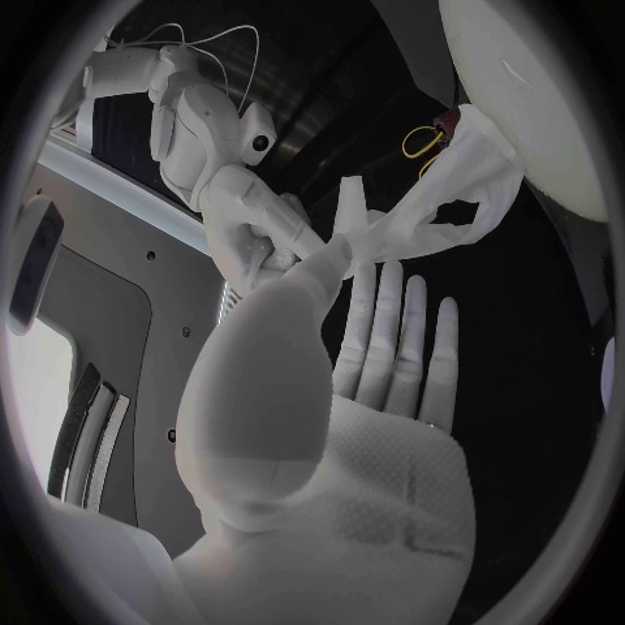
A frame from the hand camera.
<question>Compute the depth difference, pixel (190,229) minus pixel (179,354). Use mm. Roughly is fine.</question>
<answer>Behind pixel (179,354), at a greater camera distance, sits pixel (190,229), by 231 millimeters.</answer>
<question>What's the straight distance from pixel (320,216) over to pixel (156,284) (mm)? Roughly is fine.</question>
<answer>Pixel (320,216) and pixel (156,284) are 1184 millimeters apart.</answer>
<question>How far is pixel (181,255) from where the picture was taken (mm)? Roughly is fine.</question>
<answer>Seen from the camera, pixel (181,255) lies at a depth of 1110 millimeters.</answer>
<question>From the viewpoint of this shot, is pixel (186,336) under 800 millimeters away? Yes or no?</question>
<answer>no</answer>
